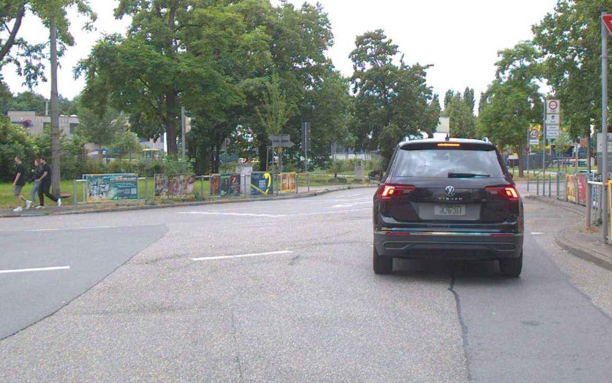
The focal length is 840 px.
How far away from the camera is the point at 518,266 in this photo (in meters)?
9.82

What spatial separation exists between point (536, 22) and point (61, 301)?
31.4 metres

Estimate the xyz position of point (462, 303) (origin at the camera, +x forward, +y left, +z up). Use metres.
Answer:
(8.15, -1.52, -1.04)

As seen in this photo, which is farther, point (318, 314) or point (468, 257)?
point (468, 257)

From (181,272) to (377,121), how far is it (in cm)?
5835

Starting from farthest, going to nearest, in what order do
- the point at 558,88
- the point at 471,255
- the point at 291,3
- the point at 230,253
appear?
1. the point at 291,3
2. the point at 558,88
3. the point at 230,253
4. the point at 471,255

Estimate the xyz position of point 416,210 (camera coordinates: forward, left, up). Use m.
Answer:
(9.50, -1.26, -0.20)

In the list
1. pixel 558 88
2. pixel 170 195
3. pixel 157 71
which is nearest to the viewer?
pixel 170 195

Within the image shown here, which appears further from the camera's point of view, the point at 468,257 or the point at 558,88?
the point at 558,88

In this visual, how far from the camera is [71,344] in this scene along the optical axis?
6.67 m

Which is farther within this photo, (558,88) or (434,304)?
(558,88)

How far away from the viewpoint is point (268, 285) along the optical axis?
925cm

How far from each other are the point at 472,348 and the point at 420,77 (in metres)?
62.9

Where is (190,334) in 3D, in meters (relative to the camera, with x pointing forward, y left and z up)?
(6.97, 0.94, -1.11)

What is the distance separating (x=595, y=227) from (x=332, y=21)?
147 feet

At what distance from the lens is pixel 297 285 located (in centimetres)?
915

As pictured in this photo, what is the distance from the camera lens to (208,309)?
792cm

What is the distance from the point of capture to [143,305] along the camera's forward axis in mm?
8373

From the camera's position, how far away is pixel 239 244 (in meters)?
13.7

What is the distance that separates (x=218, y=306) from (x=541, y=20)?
38206 mm

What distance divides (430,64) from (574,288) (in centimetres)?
6092

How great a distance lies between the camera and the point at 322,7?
58.2 meters

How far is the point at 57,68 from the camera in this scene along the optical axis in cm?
3124
